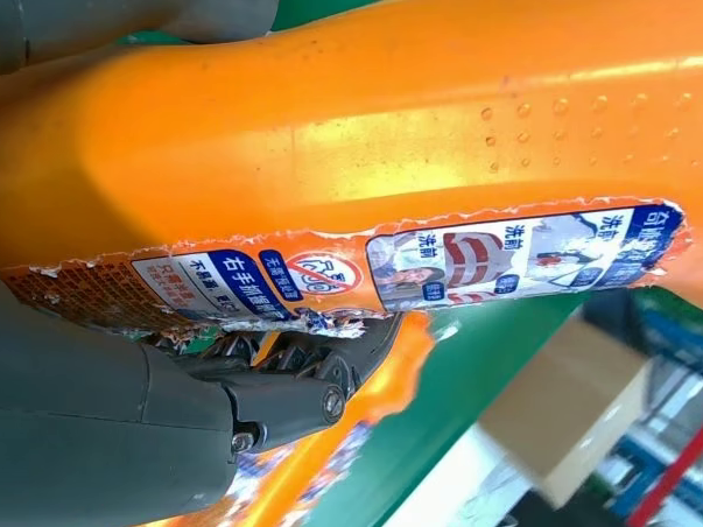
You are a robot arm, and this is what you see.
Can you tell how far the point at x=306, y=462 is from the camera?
The point at x=306, y=462 sits about 370 millimetres away.
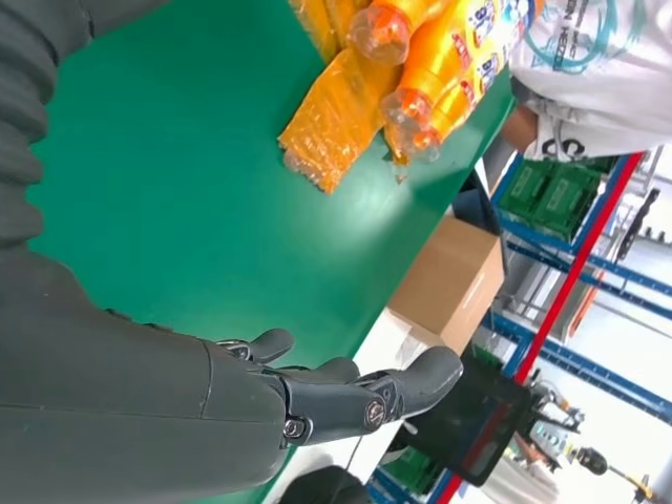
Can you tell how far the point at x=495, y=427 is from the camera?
The point at x=495, y=427 sits about 1893 millimetres away.
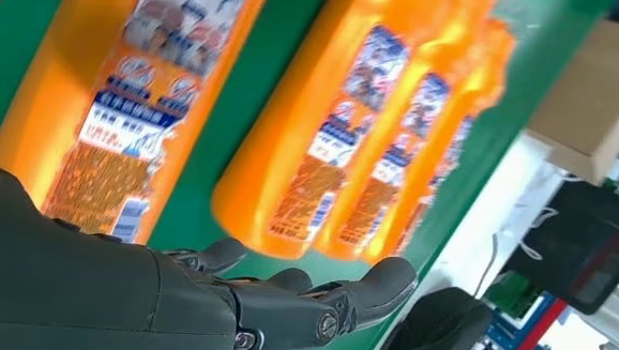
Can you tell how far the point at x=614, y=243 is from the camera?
The point at x=614, y=243 sits about 1819 millimetres away.
